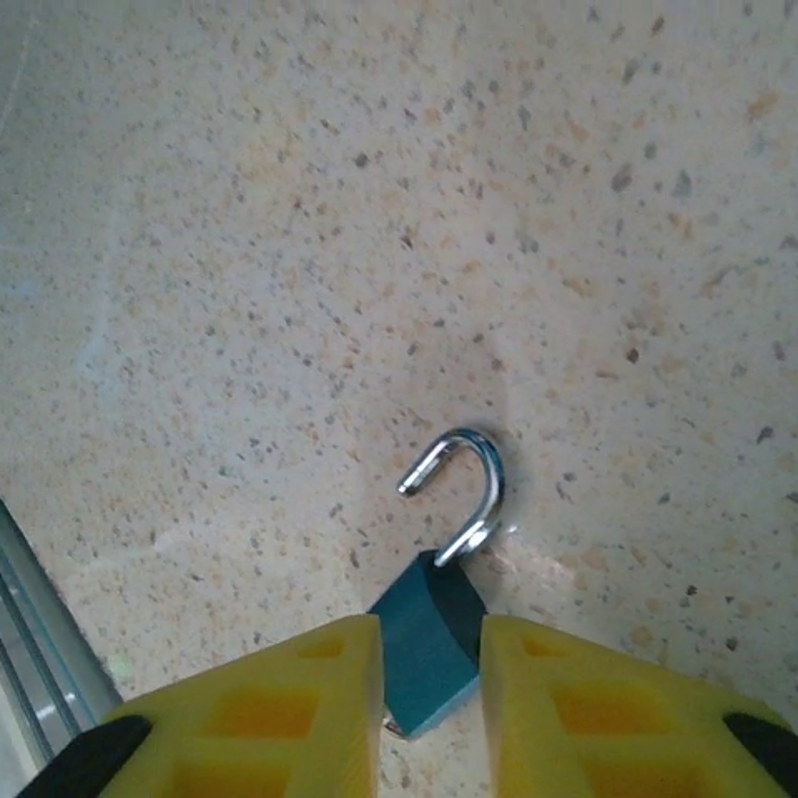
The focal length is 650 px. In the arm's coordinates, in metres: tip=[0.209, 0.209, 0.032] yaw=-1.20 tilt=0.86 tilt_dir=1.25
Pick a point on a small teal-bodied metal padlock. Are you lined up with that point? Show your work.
Small teal-bodied metal padlock: at (431, 610)
Where the gripper would land if lowered straight down: (530, 611)
Offset right in the image: about -0.013 m
Offset up in the image: about 0.000 m
Image right, in the arm's axes = (cos(yaw), sin(yaw)) = (cos(-1.20), sin(-1.20)) = (0.362, -0.932)
Image up, in the arm's axes = (-sin(yaw), cos(yaw)) = (0.932, 0.362)
Move = offset right * image right + offset up * image up = -0.013 * (0.362, -0.932) + 0.000 * (0.932, 0.362) = (-0.005, 0.012) m
Goal = tip + move = (0.209, 0.209) + (-0.005, 0.012) = (0.204, 0.221) m
Length of the move = sqrt((-0.005)^2 + 0.012^2) = 0.013 m
Lined up (within 0.02 m)? 0.013 < 0.02, so yes
